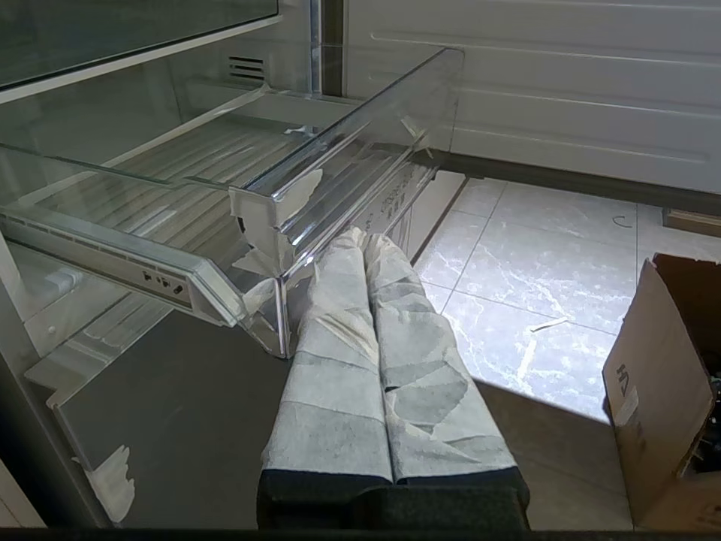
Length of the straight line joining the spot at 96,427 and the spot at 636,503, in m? 1.183 m.
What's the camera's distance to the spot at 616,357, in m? 1.437 m.
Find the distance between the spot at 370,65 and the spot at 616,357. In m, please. 1.161 m.
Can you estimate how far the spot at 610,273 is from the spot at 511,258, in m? 0.350 m.
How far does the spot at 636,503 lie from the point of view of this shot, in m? 1.146 m.
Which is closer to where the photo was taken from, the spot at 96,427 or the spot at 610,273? The spot at 96,427.
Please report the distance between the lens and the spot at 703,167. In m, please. 0.610 m.
